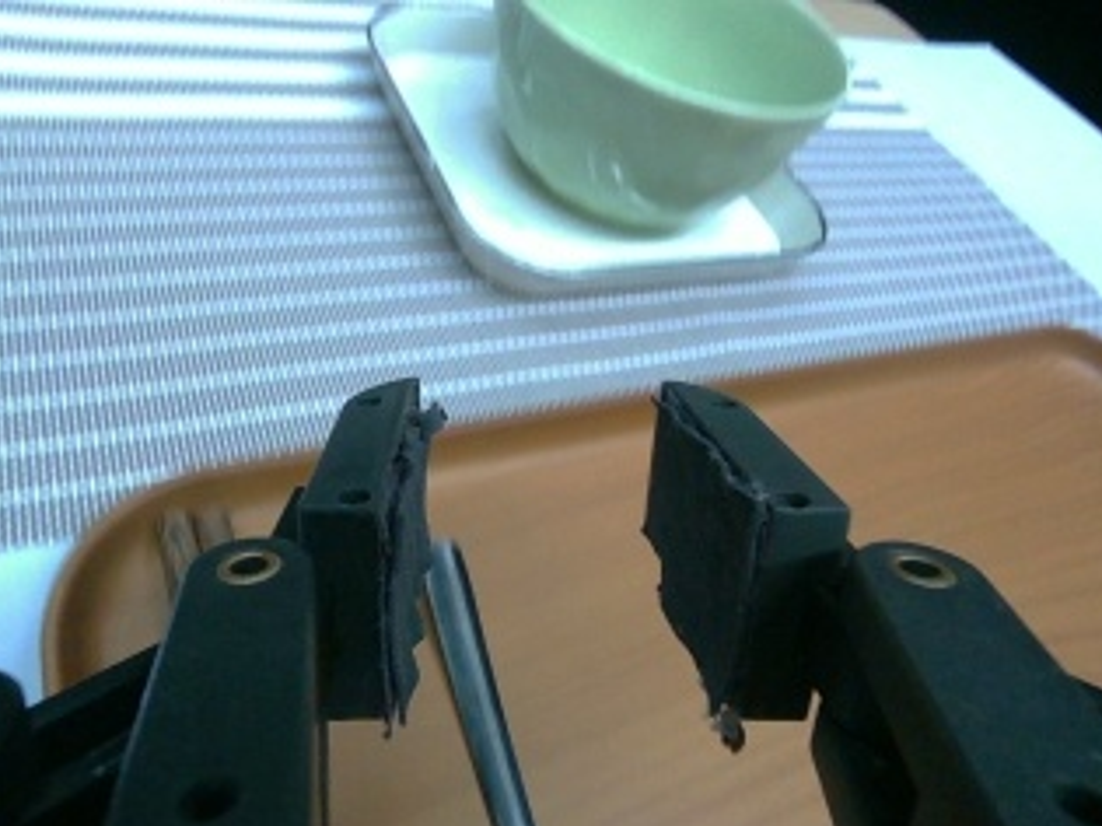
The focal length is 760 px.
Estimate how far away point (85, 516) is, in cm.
16.6
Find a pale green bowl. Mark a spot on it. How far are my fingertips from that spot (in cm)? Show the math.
Where the fingertips would meet: pixel (533, 471), depth ≈ 11.4 cm
Pale green bowl: pixel (666, 96), depth ≈ 20.8 cm
Ahead = object depth - fingertip depth = 20.8 - 11.4 = 9.4 cm
Right of the fingertips ≈ 4.5 cm
Down from the fingertips ≈ -9.7 cm
Distance = √(ahead² + right² + down²) = √(9.4² + 4.5² + (-9.7)²) = 14.2 cm
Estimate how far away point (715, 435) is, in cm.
8.9
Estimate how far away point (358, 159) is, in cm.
26.4
